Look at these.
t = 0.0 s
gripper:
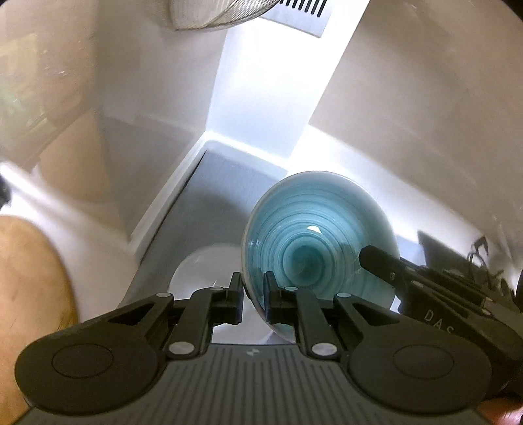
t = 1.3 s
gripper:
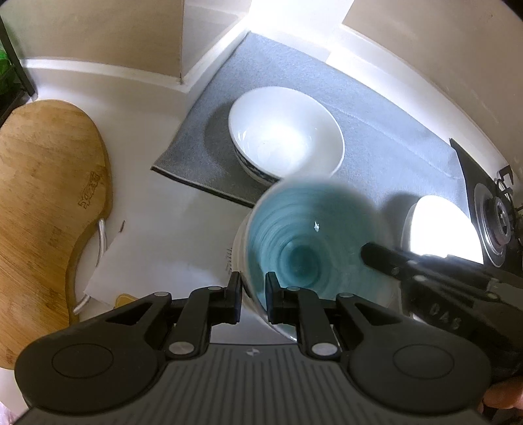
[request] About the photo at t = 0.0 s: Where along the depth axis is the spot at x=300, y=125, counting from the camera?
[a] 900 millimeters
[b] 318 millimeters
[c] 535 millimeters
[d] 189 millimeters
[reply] [b] 318 millimeters
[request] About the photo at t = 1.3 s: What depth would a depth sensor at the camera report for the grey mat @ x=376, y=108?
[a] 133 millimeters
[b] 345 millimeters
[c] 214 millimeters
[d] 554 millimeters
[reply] [b] 345 millimeters
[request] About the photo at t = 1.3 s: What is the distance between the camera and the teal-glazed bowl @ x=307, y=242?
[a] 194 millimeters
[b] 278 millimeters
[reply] [a] 194 millimeters
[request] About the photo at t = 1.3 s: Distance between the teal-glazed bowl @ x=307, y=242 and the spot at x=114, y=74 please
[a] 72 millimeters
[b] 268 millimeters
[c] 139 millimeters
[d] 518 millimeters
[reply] [b] 268 millimeters
